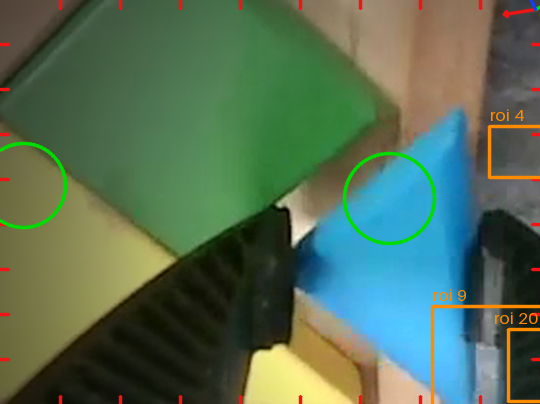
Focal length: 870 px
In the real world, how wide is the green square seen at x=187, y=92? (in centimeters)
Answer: Close to 3.6 cm.
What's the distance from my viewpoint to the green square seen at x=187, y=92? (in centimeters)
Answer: About 11.1 cm.
